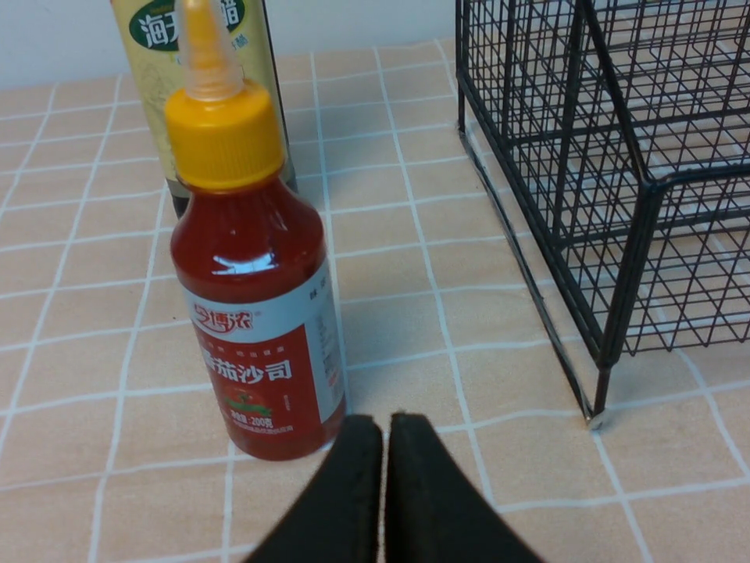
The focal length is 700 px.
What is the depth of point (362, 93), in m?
0.490
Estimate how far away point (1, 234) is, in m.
0.393
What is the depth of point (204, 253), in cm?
20.5
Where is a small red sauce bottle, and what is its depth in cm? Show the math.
Pixel: (251, 263)
Edges: (171, 250), (310, 206)
Apparent size = √((310 − 171)² + (250 − 206)²) = 146 px
Real size ≈ 4.4 cm
Distance from the camera = focal length × real size / apparent size = 700 × 4.4 / 146 = 21.1 cm
